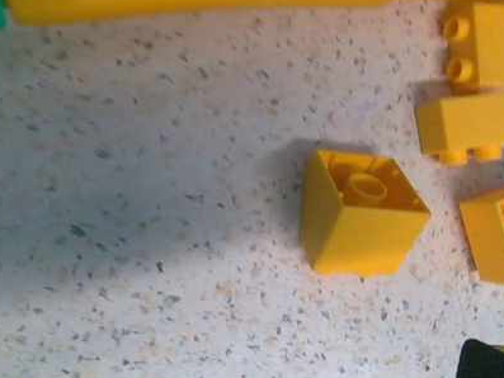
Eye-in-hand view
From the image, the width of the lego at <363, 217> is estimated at forty millimetres.
